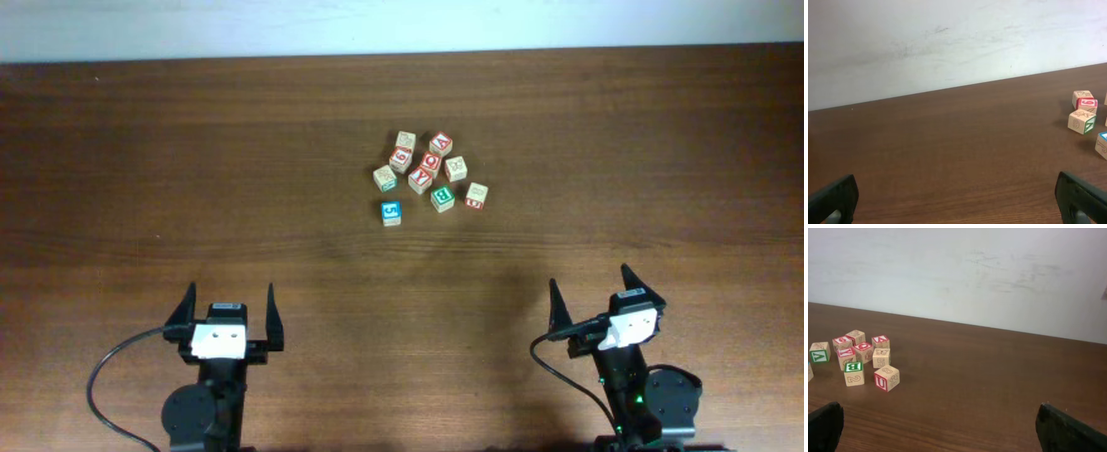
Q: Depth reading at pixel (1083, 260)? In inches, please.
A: 21.6
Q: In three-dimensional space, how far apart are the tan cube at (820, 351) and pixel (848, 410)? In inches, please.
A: 6.1
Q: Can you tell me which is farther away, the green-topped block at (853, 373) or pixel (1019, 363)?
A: pixel (1019, 363)
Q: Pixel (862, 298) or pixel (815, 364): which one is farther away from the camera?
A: pixel (862, 298)
